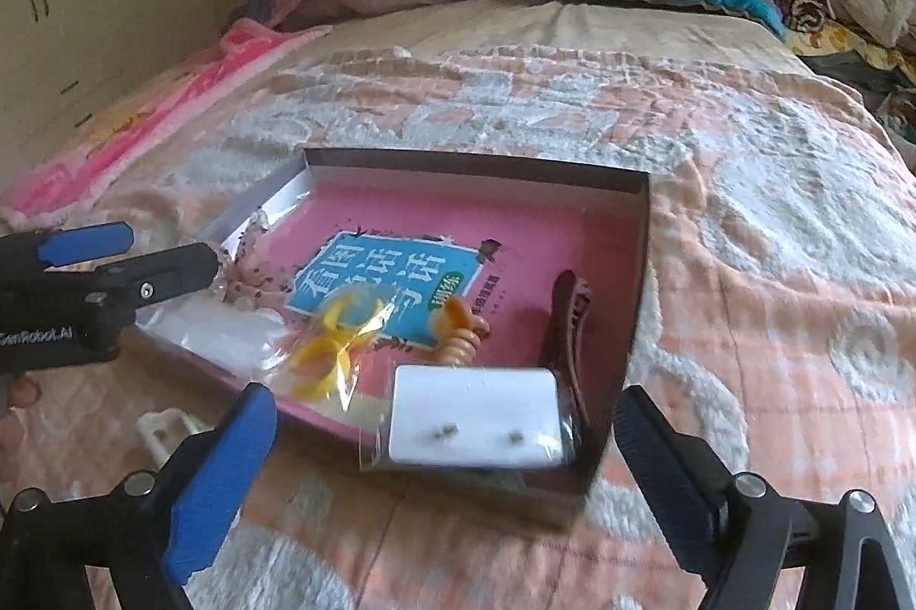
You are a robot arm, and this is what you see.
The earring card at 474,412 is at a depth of 16.0 cm.
